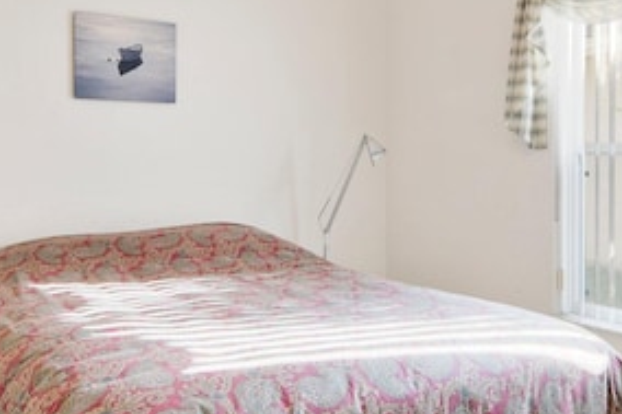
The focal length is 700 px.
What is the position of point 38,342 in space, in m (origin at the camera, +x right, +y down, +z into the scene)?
(-0.71, 0.35, 1.87)

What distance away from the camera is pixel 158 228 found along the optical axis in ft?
10.7

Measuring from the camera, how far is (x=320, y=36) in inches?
153

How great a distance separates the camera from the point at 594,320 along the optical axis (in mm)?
3265

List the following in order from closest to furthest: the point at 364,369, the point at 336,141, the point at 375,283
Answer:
the point at 364,369 → the point at 375,283 → the point at 336,141

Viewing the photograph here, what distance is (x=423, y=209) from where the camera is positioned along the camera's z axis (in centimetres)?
402

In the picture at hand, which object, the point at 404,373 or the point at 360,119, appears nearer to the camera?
the point at 404,373

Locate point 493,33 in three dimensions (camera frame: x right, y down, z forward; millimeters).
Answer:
(931, -887, 3544)

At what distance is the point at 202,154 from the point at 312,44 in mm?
914

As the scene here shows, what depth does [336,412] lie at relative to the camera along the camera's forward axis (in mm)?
1558

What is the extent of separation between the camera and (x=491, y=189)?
3.62 meters

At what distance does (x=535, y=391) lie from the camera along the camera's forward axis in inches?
72.7

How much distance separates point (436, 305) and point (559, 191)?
1.26 metres

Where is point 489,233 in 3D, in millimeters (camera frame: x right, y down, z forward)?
(910, 125, 3647)

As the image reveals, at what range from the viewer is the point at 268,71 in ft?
12.1

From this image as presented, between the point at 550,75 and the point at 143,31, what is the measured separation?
1932 millimetres

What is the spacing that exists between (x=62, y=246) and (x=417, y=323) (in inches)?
59.9

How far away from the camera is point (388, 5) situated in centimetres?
413

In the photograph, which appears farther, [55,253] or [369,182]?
[369,182]

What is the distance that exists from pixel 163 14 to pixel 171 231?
1036mm

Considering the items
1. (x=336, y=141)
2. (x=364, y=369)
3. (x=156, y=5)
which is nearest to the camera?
(x=364, y=369)

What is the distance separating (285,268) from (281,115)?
38.8 inches

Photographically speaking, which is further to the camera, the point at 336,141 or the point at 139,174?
the point at 336,141
